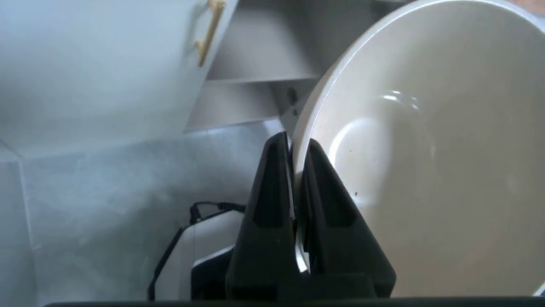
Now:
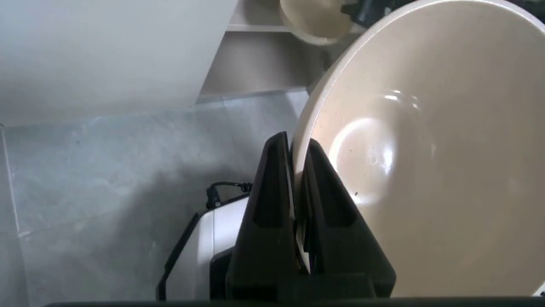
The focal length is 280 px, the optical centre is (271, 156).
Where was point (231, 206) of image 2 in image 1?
[209, 221]
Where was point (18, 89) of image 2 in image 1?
[41, 133]
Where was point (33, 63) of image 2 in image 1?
[56, 116]
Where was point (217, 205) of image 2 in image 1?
[198, 220]
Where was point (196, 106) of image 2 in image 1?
[183, 135]
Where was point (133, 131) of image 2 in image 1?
[129, 158]
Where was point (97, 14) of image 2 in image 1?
[105, 84]
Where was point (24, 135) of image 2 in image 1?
[37, 164]
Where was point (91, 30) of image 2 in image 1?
[100, 93]
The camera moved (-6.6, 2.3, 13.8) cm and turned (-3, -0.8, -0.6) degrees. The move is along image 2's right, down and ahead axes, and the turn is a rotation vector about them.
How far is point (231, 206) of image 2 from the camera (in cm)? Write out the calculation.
Same point in image 1: (209, 221)
Lens distortion: small
Without the rotation = (209, 221) rotated by (3, 0.8, 0.6) degrees = (213, 205)
Shift in x = 213 - 231 = -18 px
Pixels from centre = 213 - 271 = -58 px
Depth = (focal length × move right - pixels from centre × move ahead) / shift = (280 × (-6.6) - (-58) × 13.8) / (-18) = (-1848 - (-800.4)) / (-18) = -1047.6 / (-18) = 58.2 cm
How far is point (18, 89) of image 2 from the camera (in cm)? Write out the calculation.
Same point in image 1: (41, 133)
Lens distortion: small
Without the rotation = (41, 133) rotated by (3, 0.8, 0.6) degrees = (46, 116)
Shift in x = 46 - 18 = 28 px
Pixels from centre = 46 - 271 = -225 px
Depth = (focal length × move right - pixels from centre × move ahead) / shift = (280 × (-6.6) - (-225) × 13.8) / 28 = (-1848 - (-3105)) / 28 = 1257 / 28 = 44.9 cm
